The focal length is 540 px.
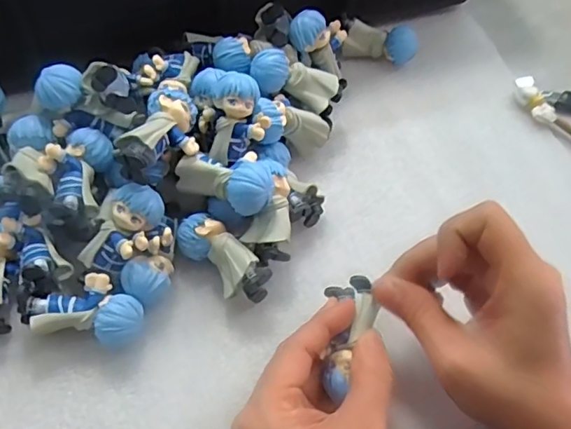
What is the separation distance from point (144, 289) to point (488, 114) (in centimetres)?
28.2

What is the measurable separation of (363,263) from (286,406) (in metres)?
0.126

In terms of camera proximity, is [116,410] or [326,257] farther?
[326,257]

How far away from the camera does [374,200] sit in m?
0.364

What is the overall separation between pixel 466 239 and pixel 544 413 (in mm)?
81

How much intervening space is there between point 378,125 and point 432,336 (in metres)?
0.192

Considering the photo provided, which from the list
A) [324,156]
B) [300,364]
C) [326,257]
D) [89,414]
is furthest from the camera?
[324,156]

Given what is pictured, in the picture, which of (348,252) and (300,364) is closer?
(300,364)

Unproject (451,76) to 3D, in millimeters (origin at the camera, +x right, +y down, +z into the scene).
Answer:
(132, -110, 434)

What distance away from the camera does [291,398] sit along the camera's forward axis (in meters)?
0.236

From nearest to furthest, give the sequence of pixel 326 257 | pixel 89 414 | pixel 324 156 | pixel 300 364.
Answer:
pixel 300 364
pixel 89 414
pixel 326 257
pixel 324 156

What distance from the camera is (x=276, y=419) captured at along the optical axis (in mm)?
229

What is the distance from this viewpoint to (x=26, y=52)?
368 millimetres

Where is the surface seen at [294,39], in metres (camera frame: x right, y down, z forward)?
(0.006, -0.121, 0.377)

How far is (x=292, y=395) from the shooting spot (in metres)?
0.237

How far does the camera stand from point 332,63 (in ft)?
1.272

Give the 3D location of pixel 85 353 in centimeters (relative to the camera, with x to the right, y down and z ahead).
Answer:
(-10.9, 7.5, 29.6)

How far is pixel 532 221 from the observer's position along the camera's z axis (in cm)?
36.2

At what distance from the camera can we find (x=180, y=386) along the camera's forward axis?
0.954 feet

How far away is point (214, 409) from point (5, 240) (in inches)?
5.78

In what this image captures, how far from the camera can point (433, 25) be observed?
46.5cm

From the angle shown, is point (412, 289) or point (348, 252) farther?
point (348, 252)
